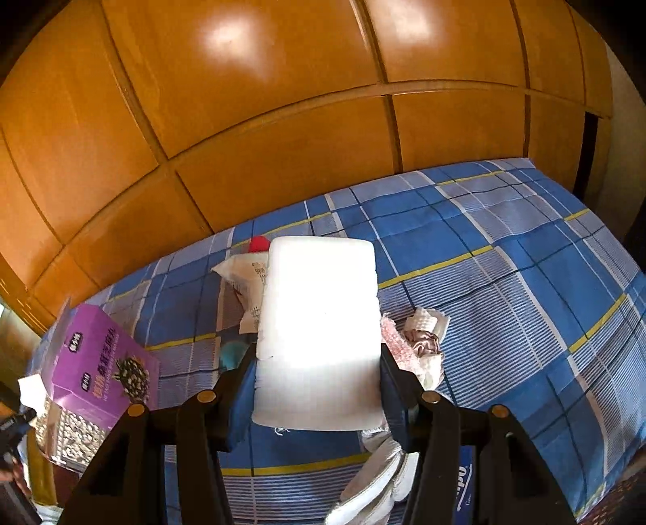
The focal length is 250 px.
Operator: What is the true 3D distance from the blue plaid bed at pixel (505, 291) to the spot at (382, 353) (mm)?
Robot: Around 191 millimeters
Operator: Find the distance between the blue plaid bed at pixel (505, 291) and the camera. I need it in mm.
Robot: Around 199 millimeters
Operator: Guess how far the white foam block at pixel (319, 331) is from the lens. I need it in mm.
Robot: Around 103 millimeters
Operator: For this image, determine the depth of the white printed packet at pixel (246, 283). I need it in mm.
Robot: Around 215 millimeters
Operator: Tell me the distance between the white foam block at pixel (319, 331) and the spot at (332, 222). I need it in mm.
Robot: Around 262 millimeters
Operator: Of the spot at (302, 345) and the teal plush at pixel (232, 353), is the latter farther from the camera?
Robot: Yep
